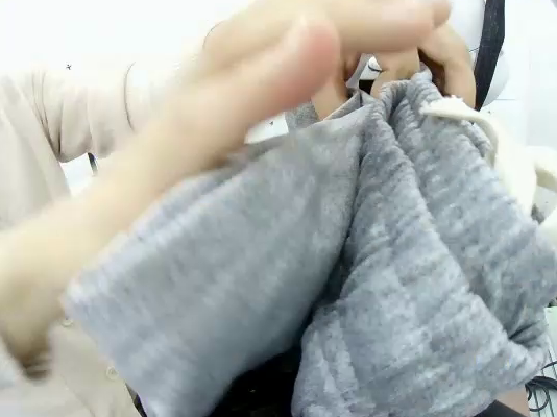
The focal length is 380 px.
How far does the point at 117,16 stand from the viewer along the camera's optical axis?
5.664 ft

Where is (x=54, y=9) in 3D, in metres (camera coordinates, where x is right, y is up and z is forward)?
(-1.371, 1.194, 1.775)

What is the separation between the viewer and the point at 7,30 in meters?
1.891

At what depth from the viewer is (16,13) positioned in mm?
1819

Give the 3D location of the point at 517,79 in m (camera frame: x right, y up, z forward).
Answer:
(1.045, 0.569, 1.353)

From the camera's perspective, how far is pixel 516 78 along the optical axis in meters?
1.353

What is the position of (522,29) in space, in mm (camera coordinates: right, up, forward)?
(1036, 772, 1247)

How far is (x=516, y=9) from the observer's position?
1217mm

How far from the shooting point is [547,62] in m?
1.266

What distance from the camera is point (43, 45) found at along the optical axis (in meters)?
1.901

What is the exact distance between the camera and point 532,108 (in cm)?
138.1

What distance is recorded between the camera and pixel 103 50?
1834 millimetres
